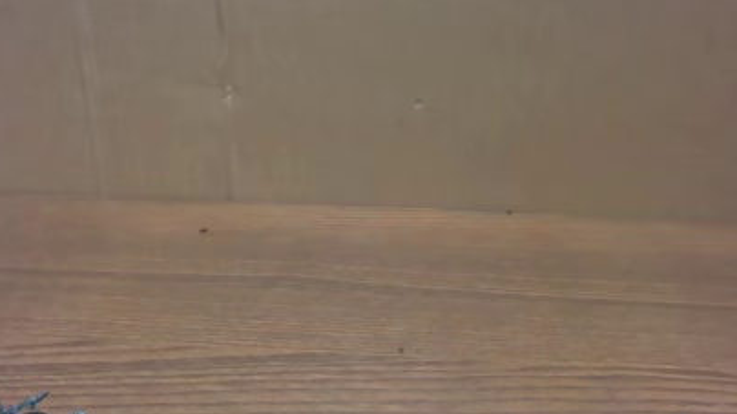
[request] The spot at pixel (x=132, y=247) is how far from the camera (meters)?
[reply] Approx. 0.544m.
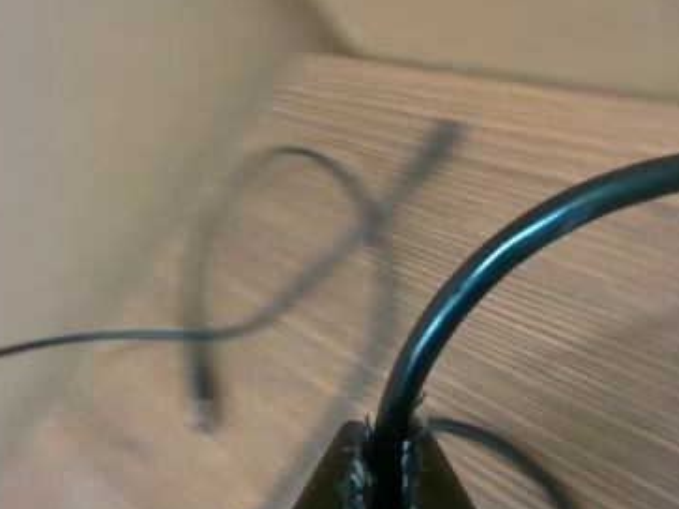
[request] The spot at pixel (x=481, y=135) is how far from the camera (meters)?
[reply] Approx. 0.301m.
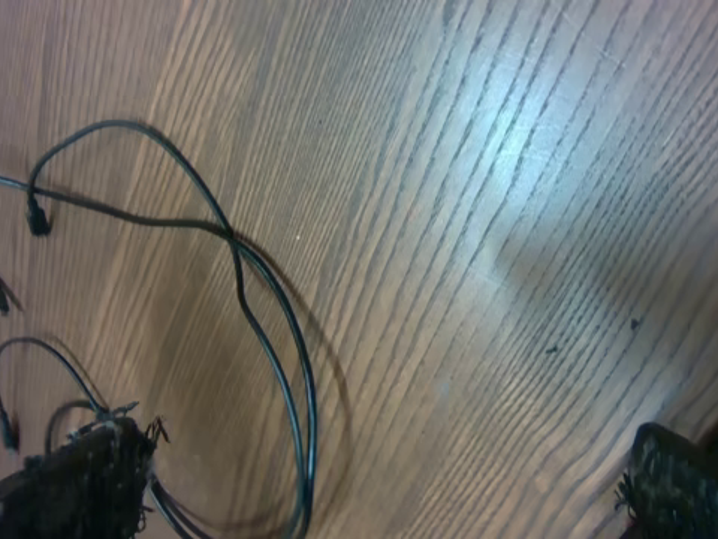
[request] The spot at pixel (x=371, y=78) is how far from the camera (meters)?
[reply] Approx. 0.249m.
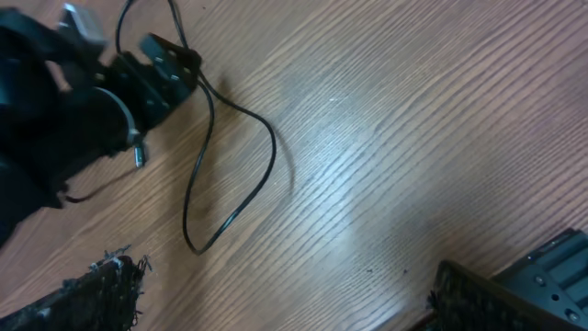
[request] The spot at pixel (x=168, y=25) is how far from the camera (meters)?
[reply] Approx. 0.443m.
